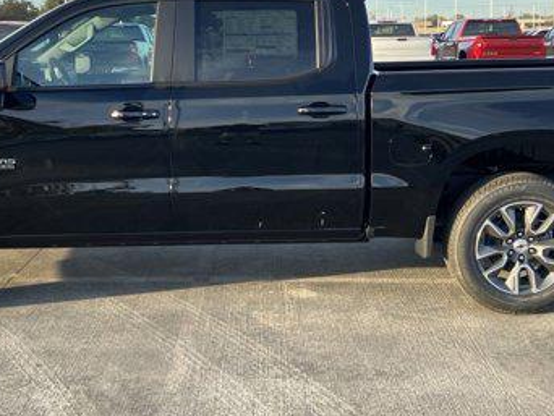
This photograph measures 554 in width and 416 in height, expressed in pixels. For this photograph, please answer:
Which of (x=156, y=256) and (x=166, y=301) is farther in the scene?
(x=156, y=256)

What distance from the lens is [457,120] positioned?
15.3 feet

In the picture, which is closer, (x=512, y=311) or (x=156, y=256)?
(x=512, y=311)

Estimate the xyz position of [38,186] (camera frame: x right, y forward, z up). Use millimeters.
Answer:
(-1362, 4602, 120)

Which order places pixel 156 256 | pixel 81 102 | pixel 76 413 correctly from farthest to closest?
1. pixel 156 256
2. pixel 81 102
3. pixel 76 413

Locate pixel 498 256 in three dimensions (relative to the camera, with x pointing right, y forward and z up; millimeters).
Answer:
(1290, 4850, -281)

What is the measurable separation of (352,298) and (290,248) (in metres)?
1.25

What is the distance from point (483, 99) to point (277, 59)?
3.90ft

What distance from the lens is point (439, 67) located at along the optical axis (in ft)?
17.9

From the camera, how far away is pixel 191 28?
4.67 m

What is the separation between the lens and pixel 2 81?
438 cm

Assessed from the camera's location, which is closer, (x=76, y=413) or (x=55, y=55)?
(x=76, y=413)

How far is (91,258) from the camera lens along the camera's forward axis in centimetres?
599

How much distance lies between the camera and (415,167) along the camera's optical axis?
4721 millimetres

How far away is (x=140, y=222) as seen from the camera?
4.70m

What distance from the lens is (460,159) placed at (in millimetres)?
4737

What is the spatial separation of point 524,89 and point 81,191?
258 centimetres

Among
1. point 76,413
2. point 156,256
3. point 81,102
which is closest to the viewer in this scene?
point 76,413

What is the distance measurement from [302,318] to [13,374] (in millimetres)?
1641

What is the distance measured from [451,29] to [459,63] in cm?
1999

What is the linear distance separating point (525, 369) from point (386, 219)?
46.3 inches

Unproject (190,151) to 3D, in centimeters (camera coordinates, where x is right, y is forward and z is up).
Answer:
(-49, 460, 32)

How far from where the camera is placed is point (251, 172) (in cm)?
465
